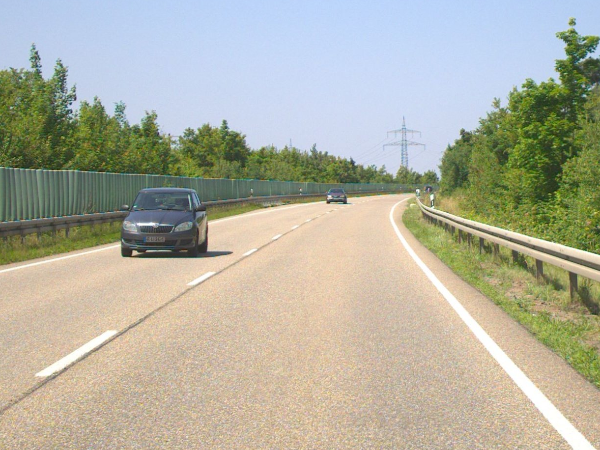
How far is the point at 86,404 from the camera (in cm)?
1173

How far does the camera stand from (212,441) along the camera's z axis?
1013 cm

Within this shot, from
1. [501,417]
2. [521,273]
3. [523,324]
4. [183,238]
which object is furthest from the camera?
[183,238]

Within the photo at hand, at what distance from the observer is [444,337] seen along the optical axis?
56.0 feet

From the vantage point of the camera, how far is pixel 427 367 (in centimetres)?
1421

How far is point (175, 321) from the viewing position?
18.7 m

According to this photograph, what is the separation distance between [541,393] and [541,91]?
40.9m

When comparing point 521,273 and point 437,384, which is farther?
point 521,273

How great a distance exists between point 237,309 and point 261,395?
26.6 ft

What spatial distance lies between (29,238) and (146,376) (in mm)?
26655

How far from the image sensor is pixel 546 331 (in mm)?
18110

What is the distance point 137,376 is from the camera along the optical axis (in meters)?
13.4

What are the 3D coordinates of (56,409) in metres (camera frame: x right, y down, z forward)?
(-1.64, 1.24, 11.48)

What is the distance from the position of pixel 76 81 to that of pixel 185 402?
49991 millimetres

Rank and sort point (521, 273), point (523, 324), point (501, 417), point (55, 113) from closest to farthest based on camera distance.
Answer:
point (501, 417)
point (523, 324)
point (521, 273)
point (55, 113)

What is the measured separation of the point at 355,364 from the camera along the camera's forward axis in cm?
1446

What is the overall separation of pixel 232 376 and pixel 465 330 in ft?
16.2

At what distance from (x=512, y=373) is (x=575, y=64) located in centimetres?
3919

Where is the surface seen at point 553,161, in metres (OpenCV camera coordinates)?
(7.97, -1.97, 52.77)

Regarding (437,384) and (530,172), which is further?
(530,172)

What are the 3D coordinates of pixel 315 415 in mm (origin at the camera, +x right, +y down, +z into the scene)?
(105, 1267, 11299)

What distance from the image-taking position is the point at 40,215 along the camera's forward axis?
4009 centimetres

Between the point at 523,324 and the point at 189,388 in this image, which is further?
the point at 523,324
